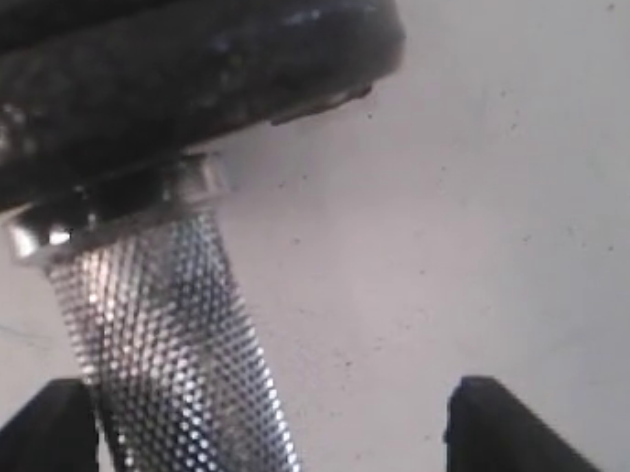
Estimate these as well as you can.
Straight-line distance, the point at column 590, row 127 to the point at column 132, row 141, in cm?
Approximately 13.6cm

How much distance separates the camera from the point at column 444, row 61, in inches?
Approximately 7.4in

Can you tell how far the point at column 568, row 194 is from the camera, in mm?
Approximately 191mm

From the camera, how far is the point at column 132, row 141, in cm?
Approximately 8.0cm

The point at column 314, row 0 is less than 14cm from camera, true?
Yes

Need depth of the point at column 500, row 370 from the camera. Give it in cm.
Approximately 18.5cm

